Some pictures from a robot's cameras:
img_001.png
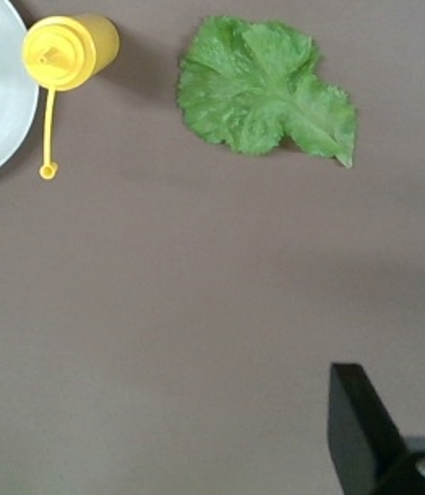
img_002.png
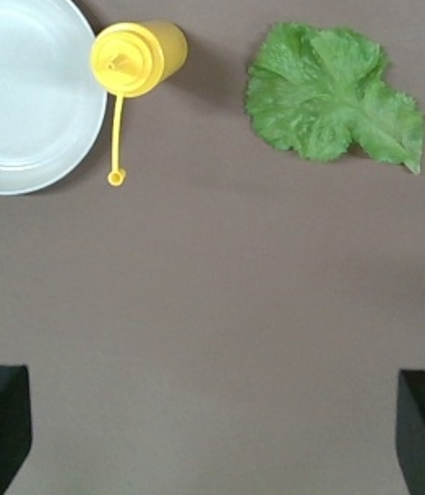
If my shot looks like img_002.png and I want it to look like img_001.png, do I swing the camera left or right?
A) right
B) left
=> A)
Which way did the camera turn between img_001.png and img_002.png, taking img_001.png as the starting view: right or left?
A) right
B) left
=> B)
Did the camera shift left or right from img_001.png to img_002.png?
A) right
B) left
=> B)
